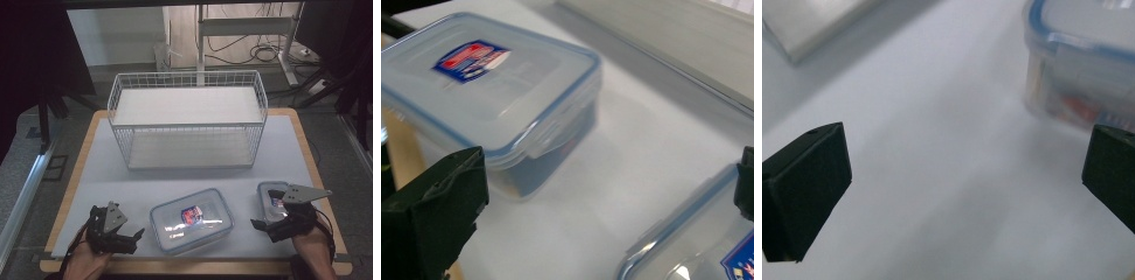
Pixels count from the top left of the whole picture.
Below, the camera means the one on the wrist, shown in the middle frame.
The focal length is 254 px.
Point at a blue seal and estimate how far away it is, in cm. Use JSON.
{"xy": [481, 82], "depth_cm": 18.5}
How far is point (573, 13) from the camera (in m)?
0.40
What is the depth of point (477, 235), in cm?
18.5
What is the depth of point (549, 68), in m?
0.19
